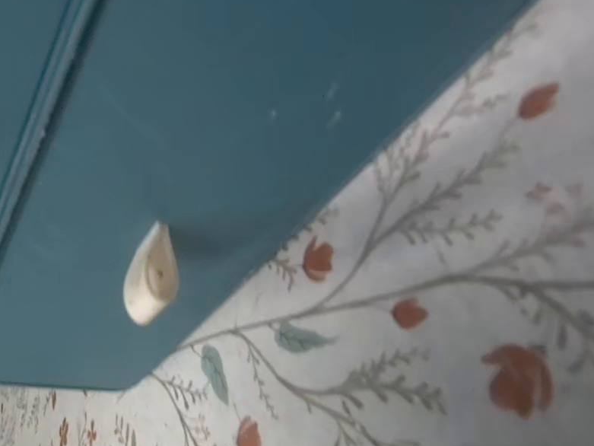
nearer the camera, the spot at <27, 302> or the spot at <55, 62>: spot at <55, 62>
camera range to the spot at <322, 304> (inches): 6
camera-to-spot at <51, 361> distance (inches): 7
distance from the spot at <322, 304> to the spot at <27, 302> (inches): 3
